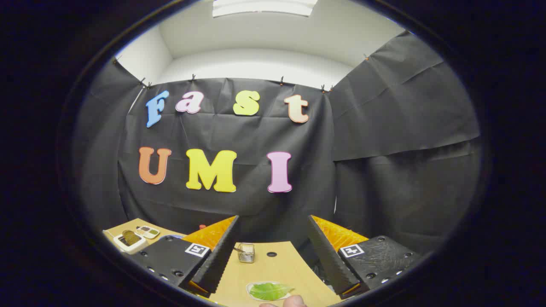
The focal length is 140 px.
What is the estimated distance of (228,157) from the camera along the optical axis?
2.888 feet

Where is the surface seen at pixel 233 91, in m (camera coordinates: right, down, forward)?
(-0.348, -0.593, 0.947)

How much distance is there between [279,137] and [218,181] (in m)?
0.54

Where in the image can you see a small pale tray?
(248,289)

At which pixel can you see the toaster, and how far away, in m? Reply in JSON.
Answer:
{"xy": [246, 252], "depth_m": 0.514}

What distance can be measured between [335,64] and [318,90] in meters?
0.73

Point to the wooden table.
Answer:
(281, 264)

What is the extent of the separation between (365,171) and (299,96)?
81.2 centimetres

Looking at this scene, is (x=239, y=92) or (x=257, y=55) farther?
(x=257, y=55)

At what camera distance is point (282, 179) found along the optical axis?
0.90 m

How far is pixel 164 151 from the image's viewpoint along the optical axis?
0.77 meters

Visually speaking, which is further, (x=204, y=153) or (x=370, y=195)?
(x=204, y=153)

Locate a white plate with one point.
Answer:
(129, 241)

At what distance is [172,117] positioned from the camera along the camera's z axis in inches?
32.06

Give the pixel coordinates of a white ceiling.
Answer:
[273,38]

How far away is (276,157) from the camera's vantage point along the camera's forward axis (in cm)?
91.9

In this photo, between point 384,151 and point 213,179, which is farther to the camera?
point 213,179

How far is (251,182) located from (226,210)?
0.925 ft

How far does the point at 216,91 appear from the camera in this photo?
3.029 ft

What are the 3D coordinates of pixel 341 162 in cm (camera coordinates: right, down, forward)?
(45.7, 5.1, 90.2)

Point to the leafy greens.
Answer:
[270, 291]

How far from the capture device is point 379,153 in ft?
1.89

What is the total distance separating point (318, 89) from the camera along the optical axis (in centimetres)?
103.6
